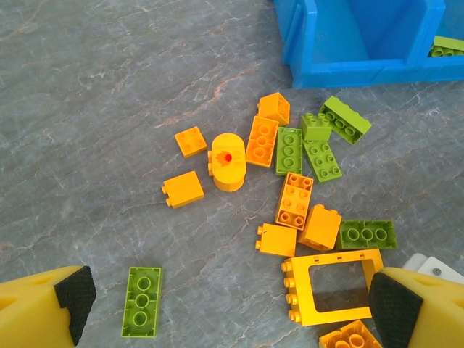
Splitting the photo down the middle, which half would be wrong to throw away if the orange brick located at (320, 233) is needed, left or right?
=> right
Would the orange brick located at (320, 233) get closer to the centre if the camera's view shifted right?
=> yes
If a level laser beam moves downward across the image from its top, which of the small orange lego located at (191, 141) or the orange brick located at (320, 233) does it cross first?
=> the small orange lego
